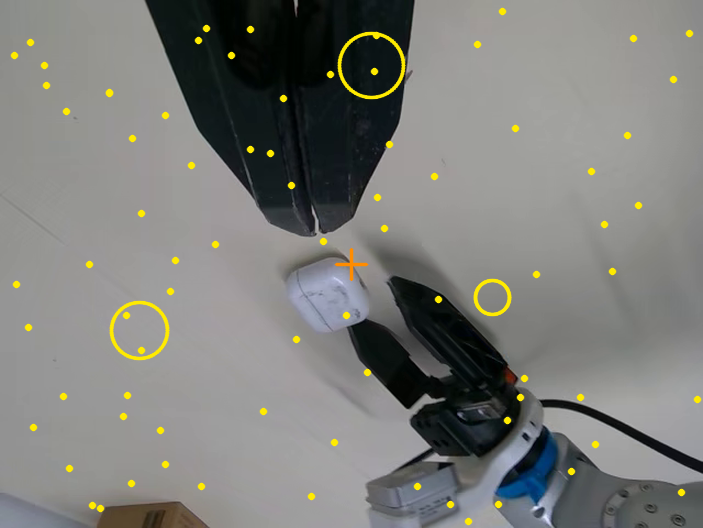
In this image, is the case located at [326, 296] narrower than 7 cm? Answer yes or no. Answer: Yes
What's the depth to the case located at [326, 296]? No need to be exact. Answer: Approximately 26 cm
